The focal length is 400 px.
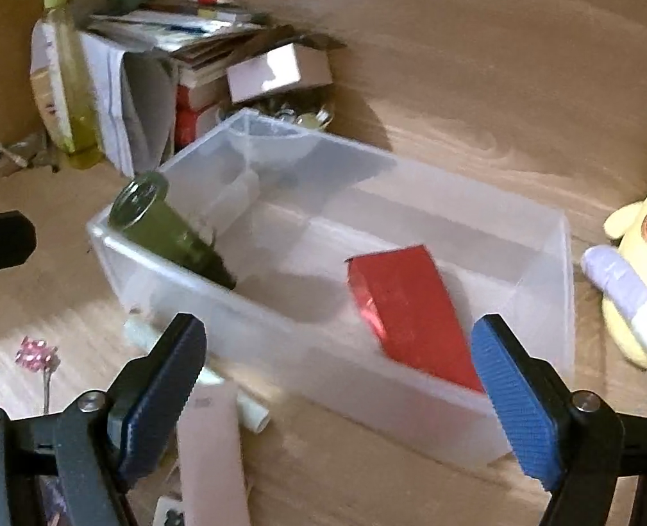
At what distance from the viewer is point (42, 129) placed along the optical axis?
0.392 m

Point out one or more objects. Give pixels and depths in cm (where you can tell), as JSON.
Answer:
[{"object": "clear bin", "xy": [529, 242]}, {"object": "green jar", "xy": [170, 229], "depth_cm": 19.6}]

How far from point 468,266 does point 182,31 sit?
0.992 feet

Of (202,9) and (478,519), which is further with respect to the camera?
(202,9)

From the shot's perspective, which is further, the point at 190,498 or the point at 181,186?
the point at 181,186

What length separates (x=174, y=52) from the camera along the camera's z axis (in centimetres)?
25.8

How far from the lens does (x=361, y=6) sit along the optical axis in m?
0.297

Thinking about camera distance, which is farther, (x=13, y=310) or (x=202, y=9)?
(x=202, y=9)

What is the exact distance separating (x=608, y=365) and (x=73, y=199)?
1.575ft

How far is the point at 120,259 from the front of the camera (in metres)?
0.197

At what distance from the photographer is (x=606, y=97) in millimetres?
240

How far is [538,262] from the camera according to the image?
9.99 inches

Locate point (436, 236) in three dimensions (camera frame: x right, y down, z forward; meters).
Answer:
(0.085, -0.019, 0.290)

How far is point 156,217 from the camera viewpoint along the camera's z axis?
7.41 inches

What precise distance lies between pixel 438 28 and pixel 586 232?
23.5 cm

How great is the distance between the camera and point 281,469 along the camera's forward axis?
18.9 cm

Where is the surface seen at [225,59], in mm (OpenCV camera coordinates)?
(-91, -181, 316)

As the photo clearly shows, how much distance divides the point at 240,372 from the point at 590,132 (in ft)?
1.070
